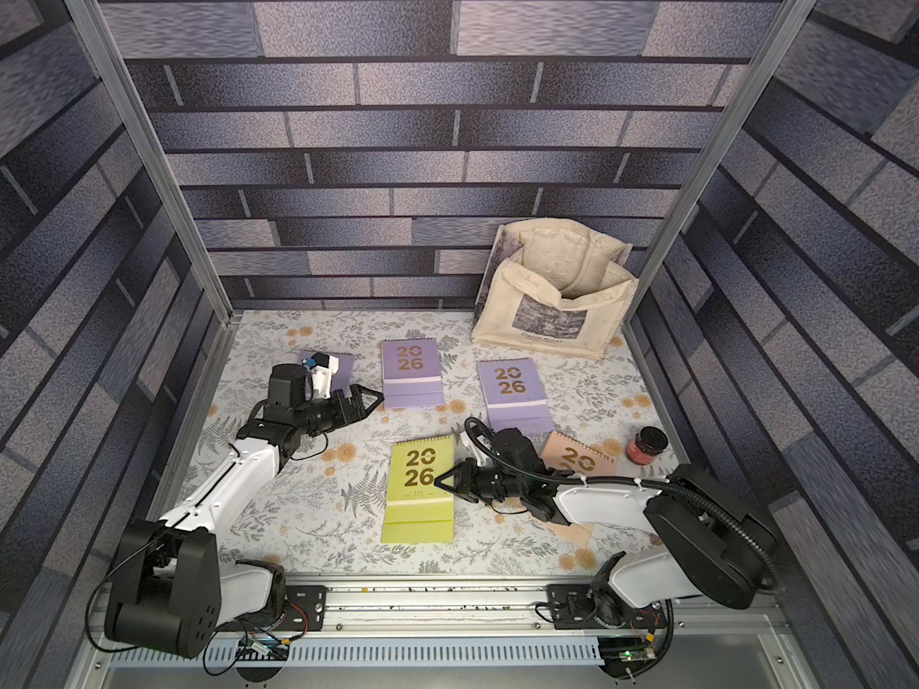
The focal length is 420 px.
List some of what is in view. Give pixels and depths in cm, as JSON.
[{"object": "red jar black lid", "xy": [645, 445], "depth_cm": 87.9}, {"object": "cream canvas tote bag", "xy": [558, 284], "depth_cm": 115.0}]
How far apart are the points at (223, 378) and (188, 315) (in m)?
0.185
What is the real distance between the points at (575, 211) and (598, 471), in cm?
62.6
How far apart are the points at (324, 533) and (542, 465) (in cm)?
45.3
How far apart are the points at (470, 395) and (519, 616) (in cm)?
47.8
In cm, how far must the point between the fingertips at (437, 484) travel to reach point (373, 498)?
14.3
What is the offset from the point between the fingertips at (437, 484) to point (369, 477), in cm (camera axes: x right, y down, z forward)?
-14.5, 0.6, 6.1
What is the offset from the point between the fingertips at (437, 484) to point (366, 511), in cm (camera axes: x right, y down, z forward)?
-14.7, 6.1, 1.4
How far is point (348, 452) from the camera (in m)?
0.955
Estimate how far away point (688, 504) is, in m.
0.509
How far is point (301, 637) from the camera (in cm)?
72.1
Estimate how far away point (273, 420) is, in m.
0.676
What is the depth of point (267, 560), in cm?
81.7
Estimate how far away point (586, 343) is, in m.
1.096
